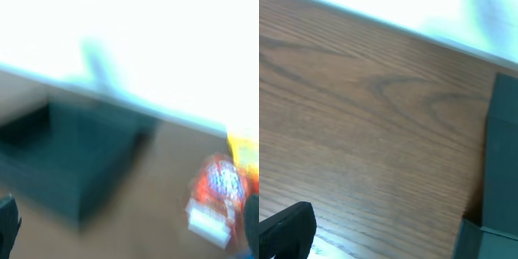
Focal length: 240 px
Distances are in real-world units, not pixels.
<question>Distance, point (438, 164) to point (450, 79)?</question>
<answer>13.8 cm</answer>
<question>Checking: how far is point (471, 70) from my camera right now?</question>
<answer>38.9 cm</answer>
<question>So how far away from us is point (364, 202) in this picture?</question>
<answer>35.8 cm</answer>
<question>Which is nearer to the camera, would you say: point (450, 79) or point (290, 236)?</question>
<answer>Point (290, 236)</answer>
